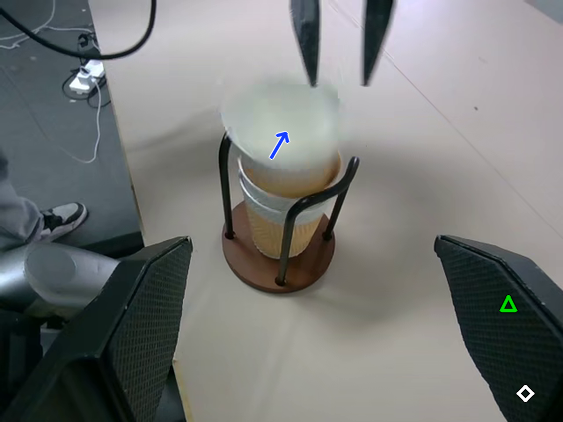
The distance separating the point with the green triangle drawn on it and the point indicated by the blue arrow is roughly 141 mm.
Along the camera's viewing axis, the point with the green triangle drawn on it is 71 mm out.
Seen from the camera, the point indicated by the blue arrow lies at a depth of 190 mm.
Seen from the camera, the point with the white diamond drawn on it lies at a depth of 66 mm.
